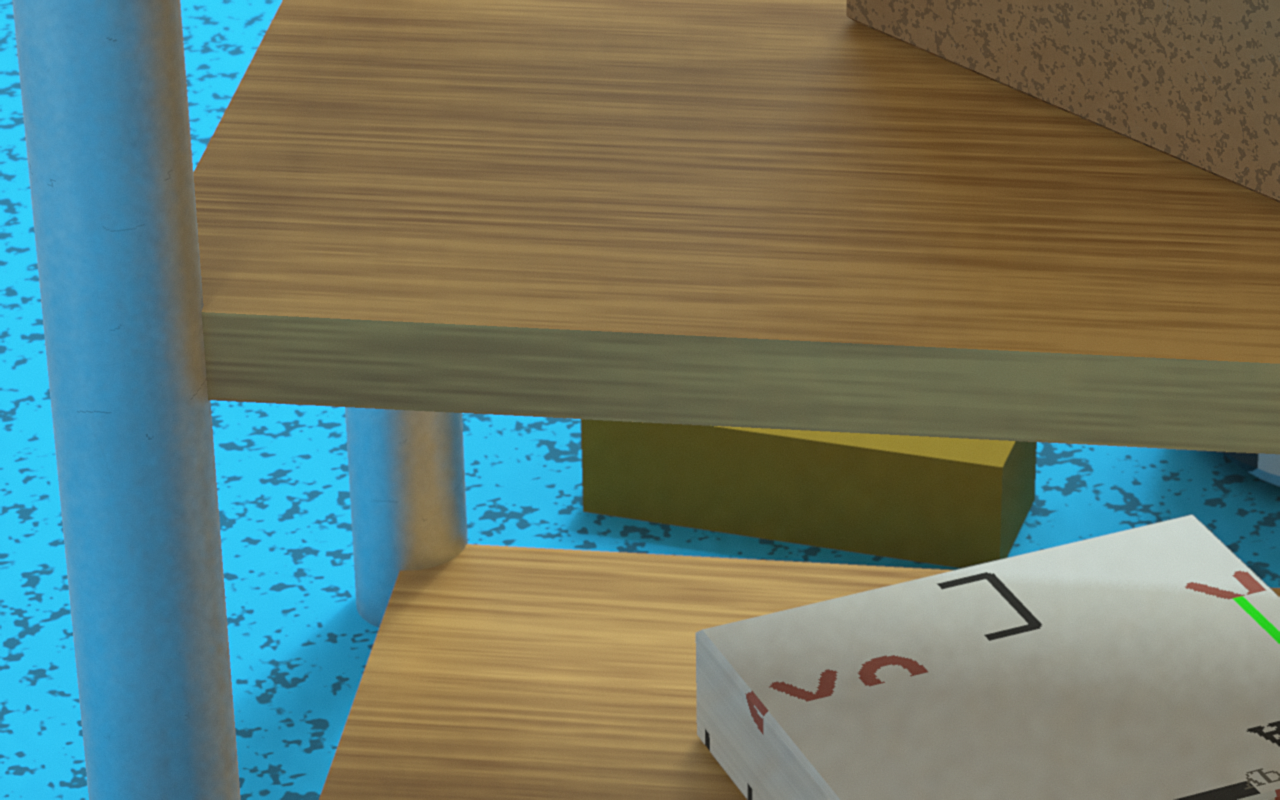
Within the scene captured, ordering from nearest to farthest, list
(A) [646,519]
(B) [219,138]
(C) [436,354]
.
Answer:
(C) [436,354] → (B) [219,138] → (A) [646,519]

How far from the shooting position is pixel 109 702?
21.01 inches

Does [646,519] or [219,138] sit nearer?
[219,138]

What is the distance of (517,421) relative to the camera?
782 millimetres

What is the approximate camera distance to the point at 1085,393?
50.4 cm

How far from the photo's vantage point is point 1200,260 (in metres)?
0.523

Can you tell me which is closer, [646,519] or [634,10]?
[634,10]

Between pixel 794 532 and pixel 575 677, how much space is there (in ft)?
0.239

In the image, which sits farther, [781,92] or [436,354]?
[781,92]

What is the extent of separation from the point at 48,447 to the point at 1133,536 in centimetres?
21.2

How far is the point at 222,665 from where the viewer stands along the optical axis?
53.7 centimetres

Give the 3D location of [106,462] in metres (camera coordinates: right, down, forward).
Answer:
(-0.065, 0.008, 0.516)

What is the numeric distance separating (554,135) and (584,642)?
0.153 m

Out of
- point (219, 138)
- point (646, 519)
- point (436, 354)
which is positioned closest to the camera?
point (436, 354)

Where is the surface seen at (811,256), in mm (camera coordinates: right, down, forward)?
(21, -18, 525)

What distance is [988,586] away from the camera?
665 mm

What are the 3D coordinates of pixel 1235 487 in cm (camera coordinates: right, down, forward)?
(10.7, 1.6, 75.7)

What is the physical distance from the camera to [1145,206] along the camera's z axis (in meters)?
0.536

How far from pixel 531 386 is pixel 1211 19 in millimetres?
99

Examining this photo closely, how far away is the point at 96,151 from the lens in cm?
49.5

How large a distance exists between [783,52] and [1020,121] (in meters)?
0.039

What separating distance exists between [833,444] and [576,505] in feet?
0.172

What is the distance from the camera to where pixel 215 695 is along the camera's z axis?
53.7cm
